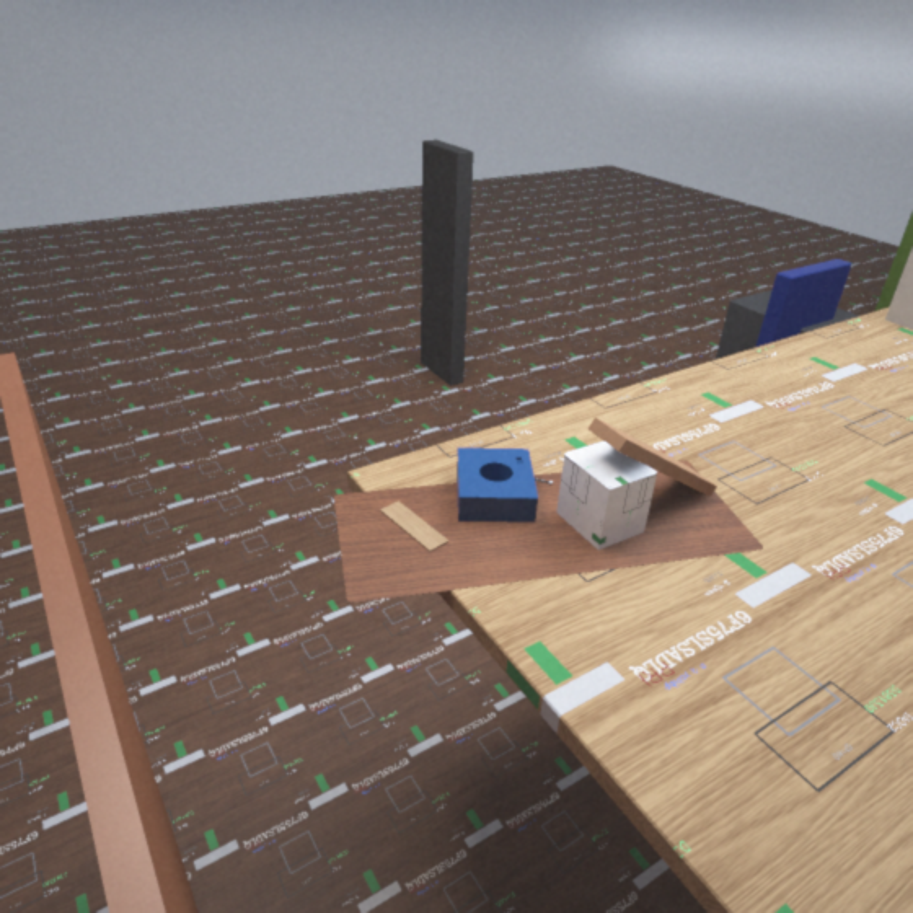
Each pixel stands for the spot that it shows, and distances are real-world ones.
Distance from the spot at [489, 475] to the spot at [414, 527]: 14.4 centimetres
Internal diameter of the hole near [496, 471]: 4.7 centimetres
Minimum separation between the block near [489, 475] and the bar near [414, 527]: 3.8 centimetres
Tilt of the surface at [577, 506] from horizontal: 90 degrees
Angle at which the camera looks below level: 33 degrees
